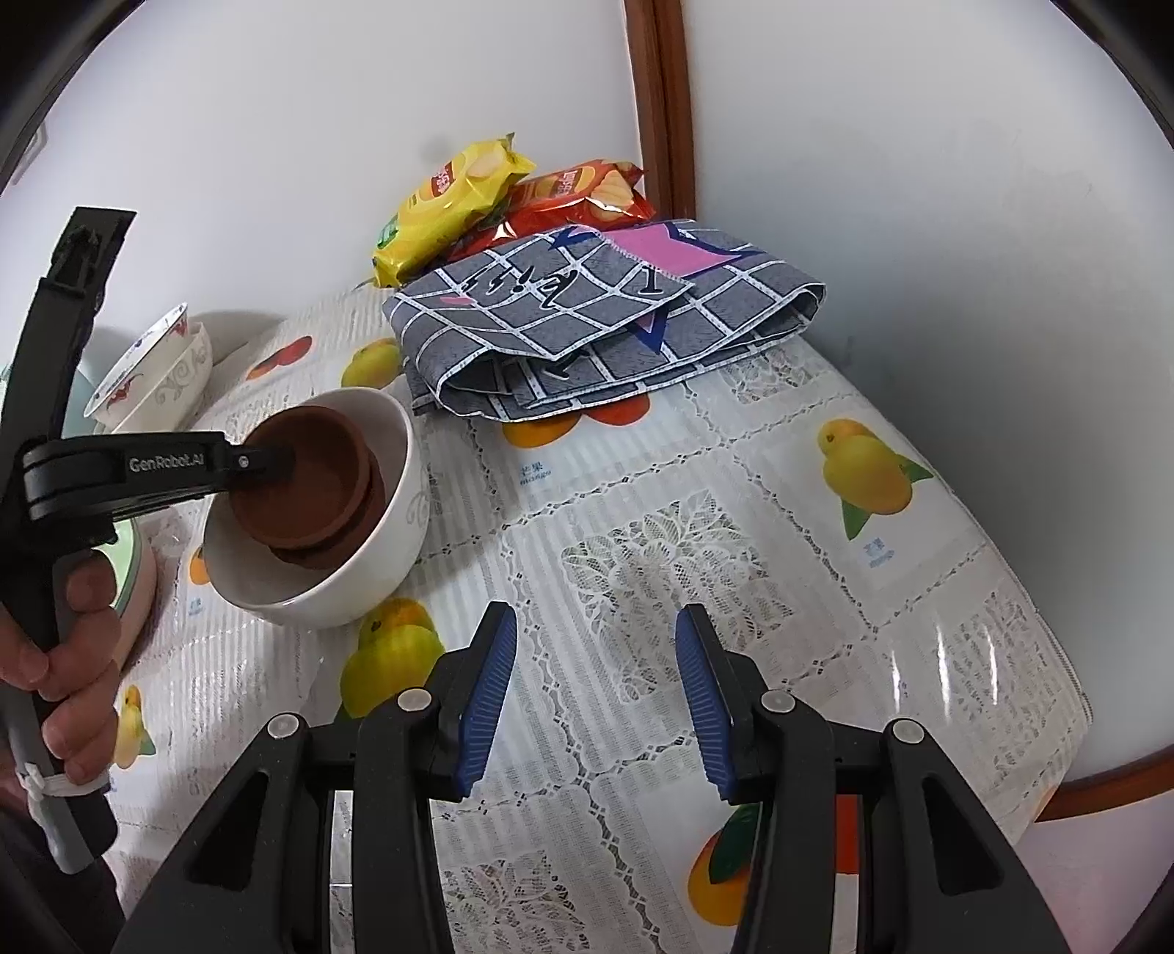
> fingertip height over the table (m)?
The drop is 0.048 meters.
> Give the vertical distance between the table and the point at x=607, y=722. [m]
It's 0.000 meters up.
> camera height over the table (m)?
It's 0.173 meters up.
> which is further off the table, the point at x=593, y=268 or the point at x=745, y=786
It's the point at x=745, y=786.
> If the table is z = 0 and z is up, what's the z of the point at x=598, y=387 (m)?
Its height is 0.017 meters.
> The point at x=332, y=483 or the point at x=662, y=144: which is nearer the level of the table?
The point at x=332, y=483 is lower.
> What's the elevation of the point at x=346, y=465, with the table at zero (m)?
It's 0.051 meters up.
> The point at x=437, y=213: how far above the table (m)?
It's 0.081 meters up.
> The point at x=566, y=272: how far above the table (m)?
It's 0.035 meters up.
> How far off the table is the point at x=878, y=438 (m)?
Its height is 0.000 meters.
